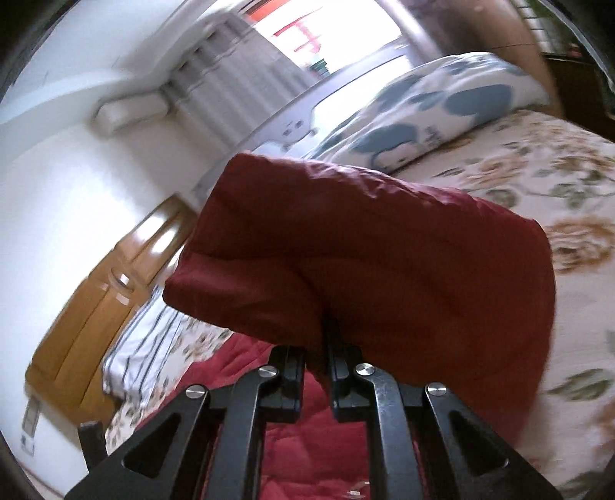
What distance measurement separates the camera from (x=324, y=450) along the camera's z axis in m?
0.199

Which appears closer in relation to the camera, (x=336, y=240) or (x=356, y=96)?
(x=336, y=240)

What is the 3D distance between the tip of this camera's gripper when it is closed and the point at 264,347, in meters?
0.312

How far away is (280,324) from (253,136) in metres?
1.572

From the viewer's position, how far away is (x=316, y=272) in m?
0.109

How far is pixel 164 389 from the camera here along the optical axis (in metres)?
0.608

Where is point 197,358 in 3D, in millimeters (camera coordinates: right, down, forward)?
(-347, 286, 615)

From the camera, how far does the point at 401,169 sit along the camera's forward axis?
65.8cm

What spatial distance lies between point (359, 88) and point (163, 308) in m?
1.656

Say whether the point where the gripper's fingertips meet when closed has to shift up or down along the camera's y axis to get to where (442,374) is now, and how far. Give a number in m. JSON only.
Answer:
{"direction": "down", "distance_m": 0.022}

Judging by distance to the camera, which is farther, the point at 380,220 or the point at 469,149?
the point at 469,149

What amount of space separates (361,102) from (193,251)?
143.2cm

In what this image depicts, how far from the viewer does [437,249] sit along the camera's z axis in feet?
0.331

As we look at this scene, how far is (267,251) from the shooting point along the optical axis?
10.9 cm

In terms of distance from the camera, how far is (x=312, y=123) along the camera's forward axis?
49.93 inches

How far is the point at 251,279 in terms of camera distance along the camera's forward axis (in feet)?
0.334

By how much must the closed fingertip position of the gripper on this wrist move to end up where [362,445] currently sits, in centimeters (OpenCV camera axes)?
(4.9, 14.6, 5.2)

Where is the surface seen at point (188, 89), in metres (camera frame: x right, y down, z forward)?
(-1.213, -1.709, 1.611)

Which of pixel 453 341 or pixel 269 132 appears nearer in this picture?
pixel 453 341

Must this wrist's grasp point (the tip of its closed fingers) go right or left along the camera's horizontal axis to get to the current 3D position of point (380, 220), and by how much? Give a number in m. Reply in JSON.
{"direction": "right", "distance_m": 0.029}

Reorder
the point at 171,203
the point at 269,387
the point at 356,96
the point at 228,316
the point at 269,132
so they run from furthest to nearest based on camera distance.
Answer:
the point at 171,203, the point at 269,132, the point at 356,96, the point at 228,316, the point at 269,387

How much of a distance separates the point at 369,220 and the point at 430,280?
41 millimetres

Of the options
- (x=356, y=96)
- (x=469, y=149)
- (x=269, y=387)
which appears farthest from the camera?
(x=356, y=96)

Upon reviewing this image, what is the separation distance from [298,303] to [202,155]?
8.413 feet

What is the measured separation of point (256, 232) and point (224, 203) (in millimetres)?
22

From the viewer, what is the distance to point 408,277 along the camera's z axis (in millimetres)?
103

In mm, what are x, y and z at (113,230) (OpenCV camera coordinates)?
(-1278, -216, 1113)
